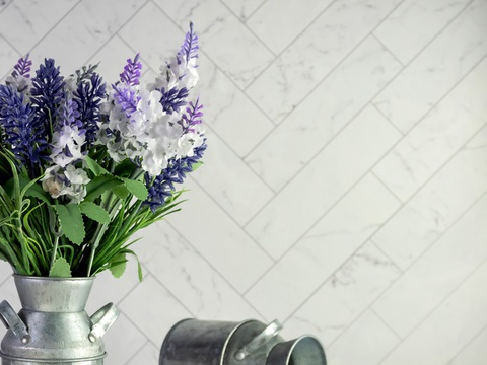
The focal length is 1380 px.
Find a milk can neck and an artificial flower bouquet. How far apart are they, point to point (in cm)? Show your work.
Milk can neck: pixel (53, 293), depth ~ 120.6 cm
Artificial flower bouquet: pixel (55, 156), depth ~ 115.6 cm
Gap across the image ~ 11.6 cm
Depth gap = 120.6 - 115.6 = 5.0 cm
Straight-line distance = sqrt(gap across the image**2 + depth gap**2) = sqrt(11.6**2 + 5.0**2) = 12.6 cm
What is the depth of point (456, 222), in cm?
165.1
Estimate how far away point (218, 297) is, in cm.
164.1
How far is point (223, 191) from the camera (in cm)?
163.5
